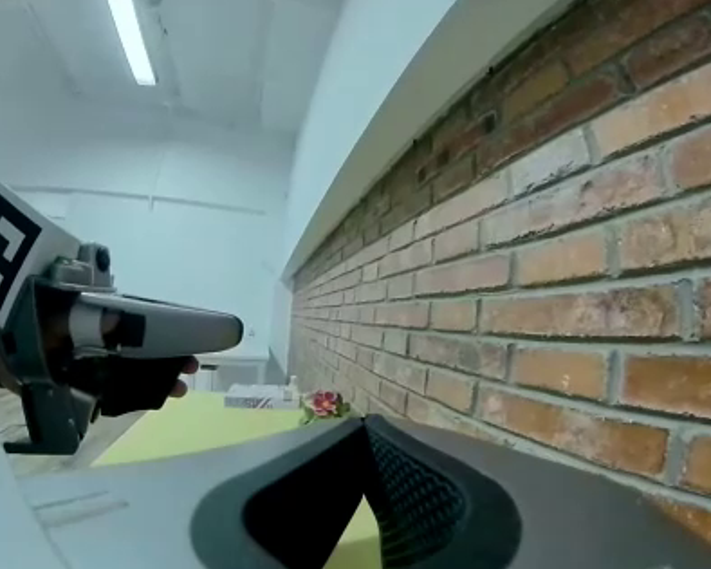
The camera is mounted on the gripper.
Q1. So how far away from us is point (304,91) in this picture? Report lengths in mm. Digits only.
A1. 2262

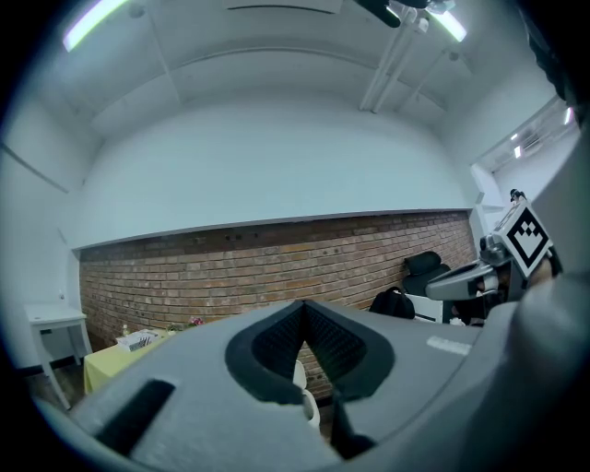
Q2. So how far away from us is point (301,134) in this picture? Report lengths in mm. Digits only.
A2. 1001

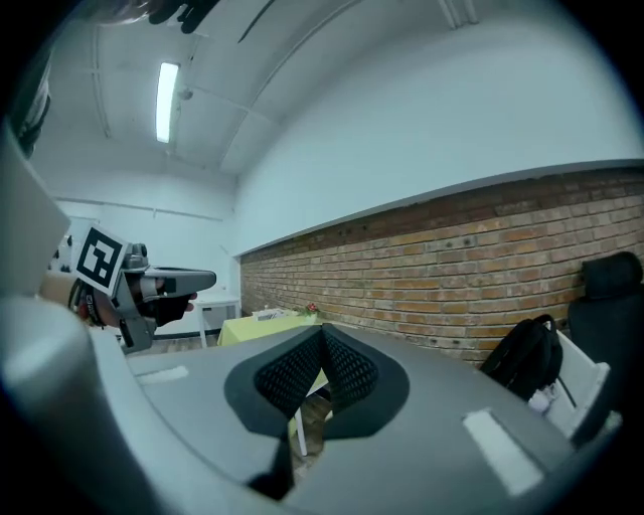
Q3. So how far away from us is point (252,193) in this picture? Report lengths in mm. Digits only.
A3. 2071

